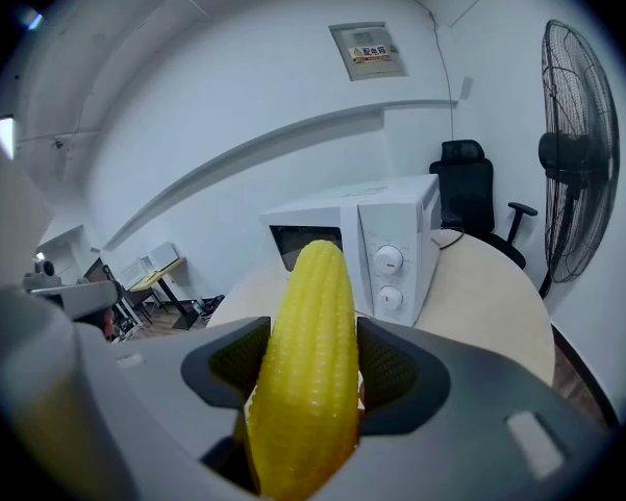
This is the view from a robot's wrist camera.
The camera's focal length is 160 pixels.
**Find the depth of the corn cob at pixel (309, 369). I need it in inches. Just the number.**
2.4

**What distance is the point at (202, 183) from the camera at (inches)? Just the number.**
49.9

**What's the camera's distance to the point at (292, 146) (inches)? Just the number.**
42.8

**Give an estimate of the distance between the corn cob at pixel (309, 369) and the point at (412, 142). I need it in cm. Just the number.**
141.0

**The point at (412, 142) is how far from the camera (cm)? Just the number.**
89.9

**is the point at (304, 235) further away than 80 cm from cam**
no

